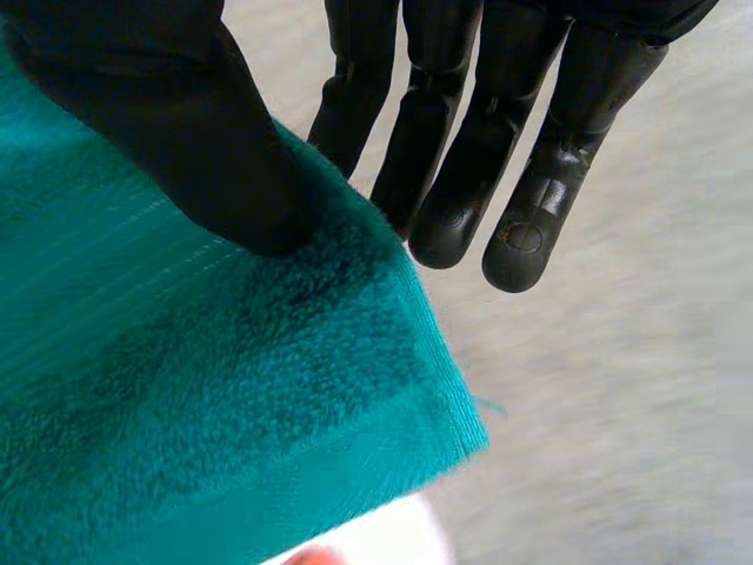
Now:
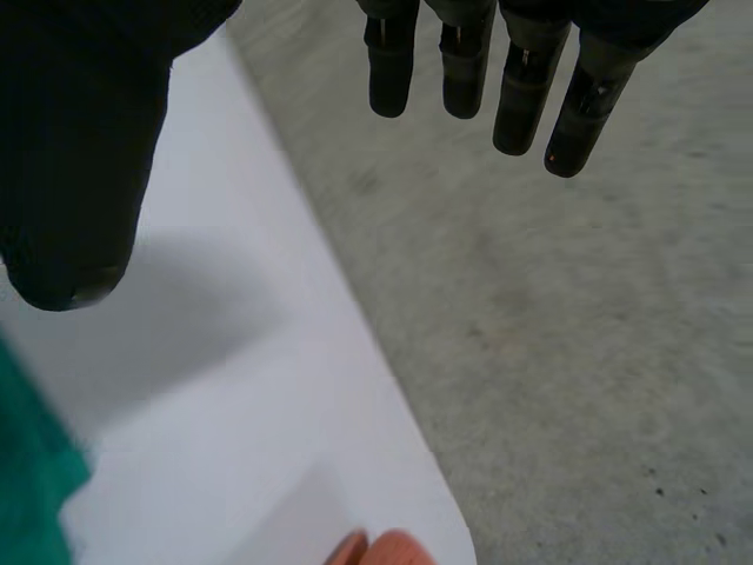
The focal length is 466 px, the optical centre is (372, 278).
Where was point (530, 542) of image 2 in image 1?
out of view
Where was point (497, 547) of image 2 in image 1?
out of view
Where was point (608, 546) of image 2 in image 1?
out of view
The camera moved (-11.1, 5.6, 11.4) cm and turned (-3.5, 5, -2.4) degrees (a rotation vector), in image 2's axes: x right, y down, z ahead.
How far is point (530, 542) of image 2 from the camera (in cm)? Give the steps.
Same point in image 1: out of view, so can't triangulate
Depth by eye ≈ 52.8 cm
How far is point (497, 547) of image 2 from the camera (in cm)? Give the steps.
Same point in image 1: out of view, so can't triangulate
Depth by eye ≈ 54.0 cm
